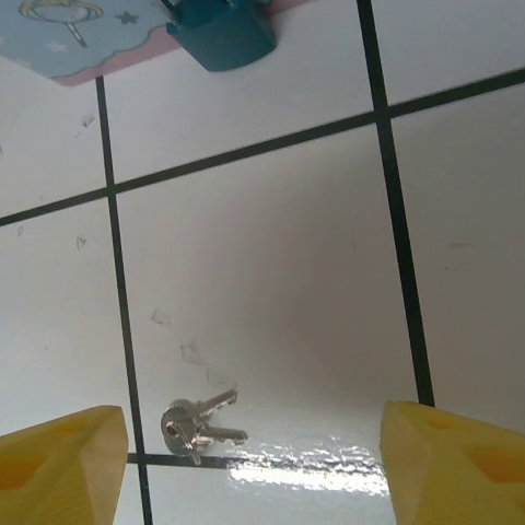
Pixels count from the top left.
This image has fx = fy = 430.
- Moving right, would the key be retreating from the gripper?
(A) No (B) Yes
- (A)
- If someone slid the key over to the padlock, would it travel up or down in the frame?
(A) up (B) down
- (A)
